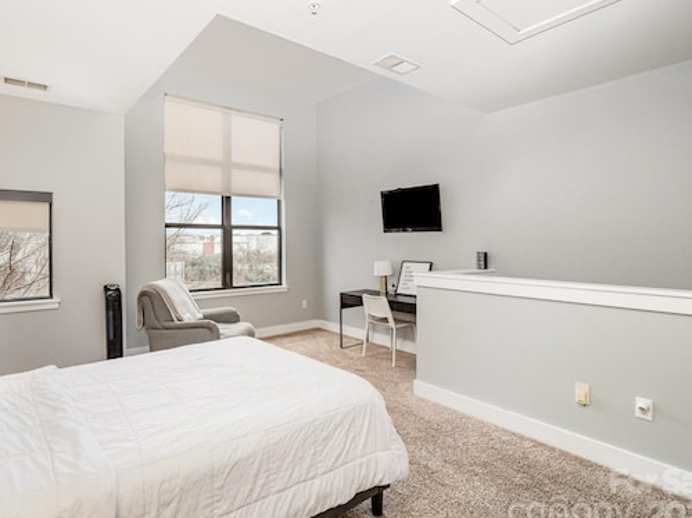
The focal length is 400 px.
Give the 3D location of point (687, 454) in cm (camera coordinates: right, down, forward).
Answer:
(174, 101, 226)

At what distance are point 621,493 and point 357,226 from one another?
3.89 metres

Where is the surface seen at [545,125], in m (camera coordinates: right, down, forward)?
(1.75, -1.19, 3.74)

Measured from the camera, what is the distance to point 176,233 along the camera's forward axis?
480cm

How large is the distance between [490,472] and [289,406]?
139 centimetres

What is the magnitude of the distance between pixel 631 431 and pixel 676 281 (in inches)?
52.4

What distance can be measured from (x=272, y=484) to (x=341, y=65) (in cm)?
449

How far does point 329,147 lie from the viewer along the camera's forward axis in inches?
232

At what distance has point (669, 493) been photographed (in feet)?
7.43

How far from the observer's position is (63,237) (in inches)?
143

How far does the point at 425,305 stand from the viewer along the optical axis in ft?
11.5

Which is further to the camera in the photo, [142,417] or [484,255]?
[484,255]

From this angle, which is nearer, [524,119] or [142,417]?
[142,417]

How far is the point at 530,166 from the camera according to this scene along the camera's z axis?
12.7ft

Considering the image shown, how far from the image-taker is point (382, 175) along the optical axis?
17.0ft

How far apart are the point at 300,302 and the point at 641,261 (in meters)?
4.00

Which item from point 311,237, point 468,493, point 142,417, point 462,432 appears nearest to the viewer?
point 142,417

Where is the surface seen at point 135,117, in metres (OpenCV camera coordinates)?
(-2.38, -1.60, 4.31)

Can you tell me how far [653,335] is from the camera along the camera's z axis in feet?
7.73

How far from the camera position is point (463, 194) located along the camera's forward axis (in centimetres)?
436

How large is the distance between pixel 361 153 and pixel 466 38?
9.58 feet

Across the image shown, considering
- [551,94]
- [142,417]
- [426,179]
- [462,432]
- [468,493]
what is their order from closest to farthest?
[142,417], [468,493], [462,432], [551,94], [426,179]

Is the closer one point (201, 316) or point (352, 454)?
point (352, 454)
